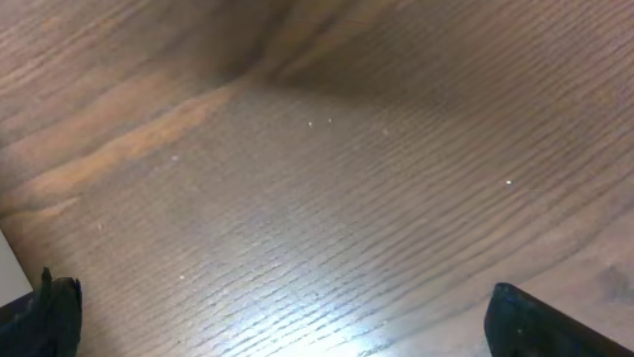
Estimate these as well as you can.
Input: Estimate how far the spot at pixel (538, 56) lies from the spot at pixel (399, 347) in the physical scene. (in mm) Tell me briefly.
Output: Straight line: 179 millimeters.
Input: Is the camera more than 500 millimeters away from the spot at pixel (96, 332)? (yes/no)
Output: no
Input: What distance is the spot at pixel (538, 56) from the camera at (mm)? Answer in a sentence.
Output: Its depth is about 233 millimeters.
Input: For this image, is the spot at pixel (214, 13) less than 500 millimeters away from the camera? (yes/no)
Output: yes
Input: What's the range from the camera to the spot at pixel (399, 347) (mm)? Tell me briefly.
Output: 239 millimeters.
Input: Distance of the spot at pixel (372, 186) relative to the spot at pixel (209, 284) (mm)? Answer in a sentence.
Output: The distance is about 109 millimeters.
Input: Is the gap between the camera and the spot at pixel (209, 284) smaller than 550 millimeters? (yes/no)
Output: yes
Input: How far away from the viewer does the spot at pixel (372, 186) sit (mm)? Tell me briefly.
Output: Close to 235 millimeters.
